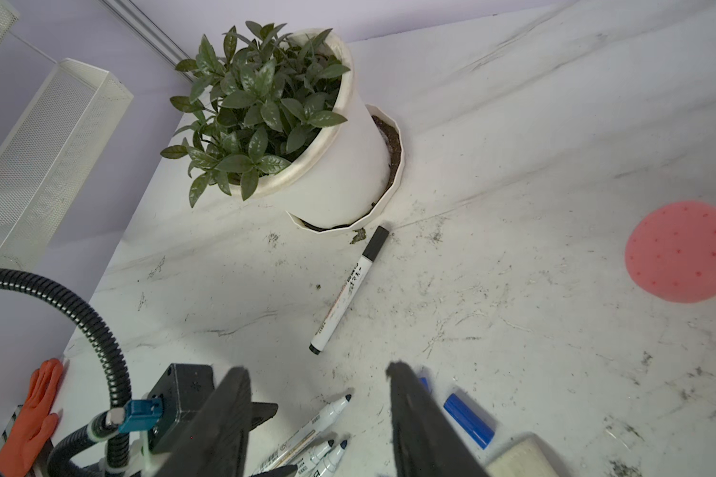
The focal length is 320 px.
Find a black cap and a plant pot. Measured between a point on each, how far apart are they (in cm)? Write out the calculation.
Black cap: pixel (376, 242), depth ~ 33.1 cm
Plant pot: pixel (328, 190), depth ~ 29.6 cm
Offset in the image plane ~ 7.1 cm
Depth offset = 33.1 - 29.6 = 3.5 cm
Total distance = sqrt(offset in the image plane**2 + depth offset**2) = sqrt(7.1**2 + 3.5**2) = 7.9 cm
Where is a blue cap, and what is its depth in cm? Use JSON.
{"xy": [471, 423], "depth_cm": 23.4}
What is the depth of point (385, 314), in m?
0.309
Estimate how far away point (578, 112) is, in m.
0.286
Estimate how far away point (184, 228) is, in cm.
55.1
